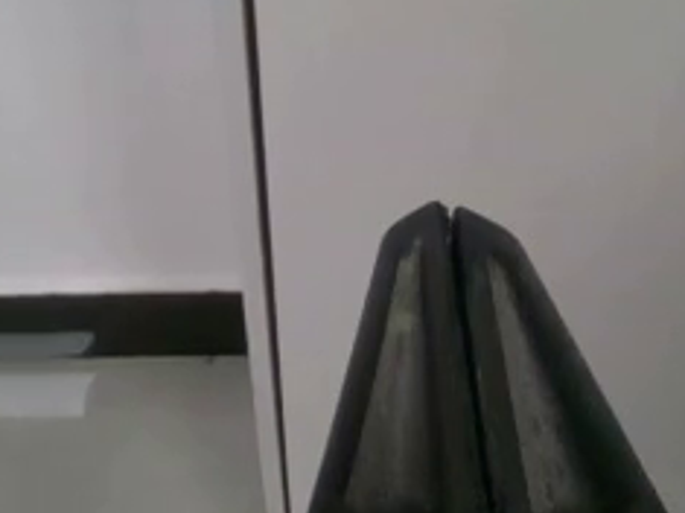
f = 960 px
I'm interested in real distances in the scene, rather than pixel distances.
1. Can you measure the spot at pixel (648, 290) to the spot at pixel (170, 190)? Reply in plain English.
Straight-line distance, the spot at pixel (648, 290) to the spot at pixel (170, 190): 38.8 cm.
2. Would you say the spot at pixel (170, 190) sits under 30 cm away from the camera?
no
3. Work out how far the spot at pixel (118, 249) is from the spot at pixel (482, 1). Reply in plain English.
The spot at pixel (482, 1) lies at a distance from the spot at pixel (118, 249) of about 47.6 cm.
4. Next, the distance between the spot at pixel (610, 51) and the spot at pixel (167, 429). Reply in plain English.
The straight-line distance between the spot at pixel (610, 51) and the spot at pixel (167, 429) is 51.0 cm.
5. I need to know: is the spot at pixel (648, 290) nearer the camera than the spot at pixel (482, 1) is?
no
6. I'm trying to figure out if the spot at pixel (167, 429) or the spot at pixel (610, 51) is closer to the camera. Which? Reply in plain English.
Comparing the spot at pixel (167, 429) with the spot at pixel (610, 51), the nearer to the camera is the spot at pixel (610, 51).
